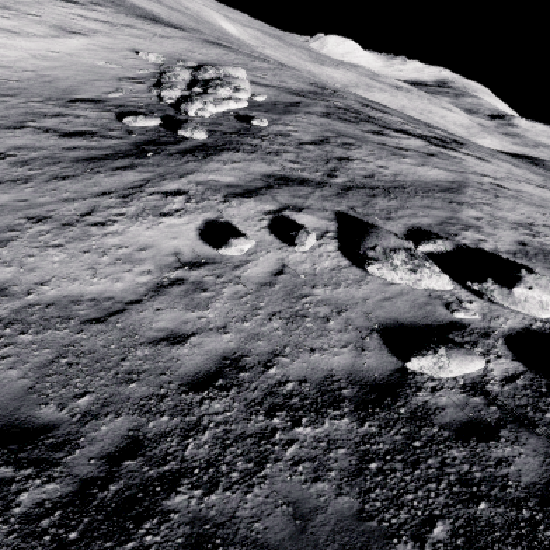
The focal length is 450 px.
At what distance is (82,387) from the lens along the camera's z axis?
5650 mm

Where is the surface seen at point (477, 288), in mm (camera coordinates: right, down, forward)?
(3399, 250, 7633)

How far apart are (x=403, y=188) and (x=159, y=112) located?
800 centimetres

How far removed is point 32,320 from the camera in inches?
267

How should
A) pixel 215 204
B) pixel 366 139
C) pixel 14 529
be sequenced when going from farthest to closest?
1. pixel 366 139
2. pixel 215 204
3. pixel 14 529

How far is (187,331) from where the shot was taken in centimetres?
671

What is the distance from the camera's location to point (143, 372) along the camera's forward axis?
19.5 ft

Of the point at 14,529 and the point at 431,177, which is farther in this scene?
the point at 431,177

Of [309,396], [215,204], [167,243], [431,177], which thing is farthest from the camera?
[431,177]

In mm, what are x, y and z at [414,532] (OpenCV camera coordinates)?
(1360, 2516, 4221)

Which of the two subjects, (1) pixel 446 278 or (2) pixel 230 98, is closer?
(1) pixel 446 278

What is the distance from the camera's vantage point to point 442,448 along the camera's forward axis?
5127 mm

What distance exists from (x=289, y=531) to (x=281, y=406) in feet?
5.30

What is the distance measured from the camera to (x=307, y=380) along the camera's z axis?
19.6 ft

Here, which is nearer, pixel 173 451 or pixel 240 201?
pixel 173 451

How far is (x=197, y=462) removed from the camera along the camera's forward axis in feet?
15.7

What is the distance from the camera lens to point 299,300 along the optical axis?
7.43 metres

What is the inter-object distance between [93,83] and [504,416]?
1641 cm

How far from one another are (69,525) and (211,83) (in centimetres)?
1539

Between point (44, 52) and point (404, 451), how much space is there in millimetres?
20056

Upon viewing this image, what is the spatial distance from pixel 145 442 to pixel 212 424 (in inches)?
31.4

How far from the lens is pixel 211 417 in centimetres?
535

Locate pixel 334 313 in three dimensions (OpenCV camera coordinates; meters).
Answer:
(0.95, 0.64, 7.18)
